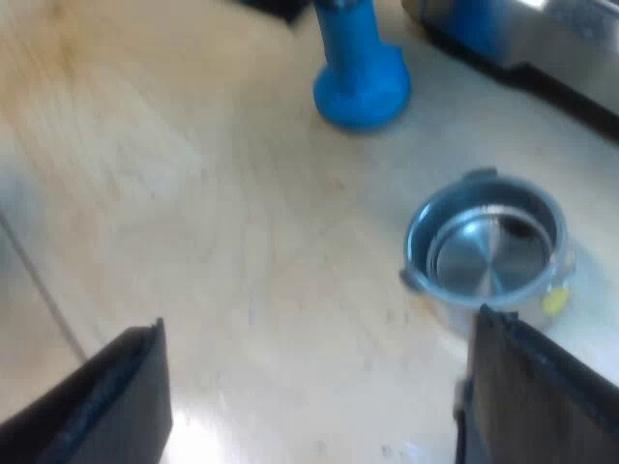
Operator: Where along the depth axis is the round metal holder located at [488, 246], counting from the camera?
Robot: 24.6 centimeters
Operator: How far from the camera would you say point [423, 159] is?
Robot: 29.4 centimeters
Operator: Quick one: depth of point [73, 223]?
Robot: 32.1 centimeters
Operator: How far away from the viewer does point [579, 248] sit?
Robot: 25.6 centimeters
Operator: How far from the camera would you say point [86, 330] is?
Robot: 28.9 centimeters
